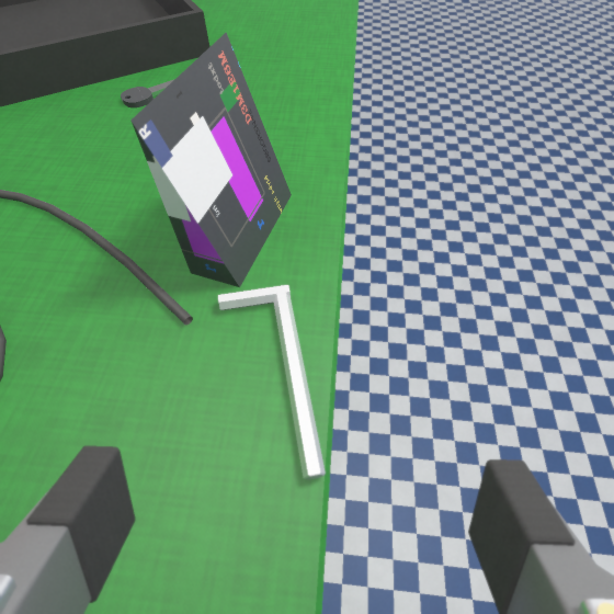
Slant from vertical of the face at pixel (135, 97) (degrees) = 88
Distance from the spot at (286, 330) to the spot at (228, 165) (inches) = 3.0
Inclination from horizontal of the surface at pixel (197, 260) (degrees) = 90
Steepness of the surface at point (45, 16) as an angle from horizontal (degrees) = 0
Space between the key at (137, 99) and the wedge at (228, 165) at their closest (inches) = 4.6
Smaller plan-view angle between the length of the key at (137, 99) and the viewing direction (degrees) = 52
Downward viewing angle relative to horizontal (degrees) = 56
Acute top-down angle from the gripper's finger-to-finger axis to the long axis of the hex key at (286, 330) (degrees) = 78
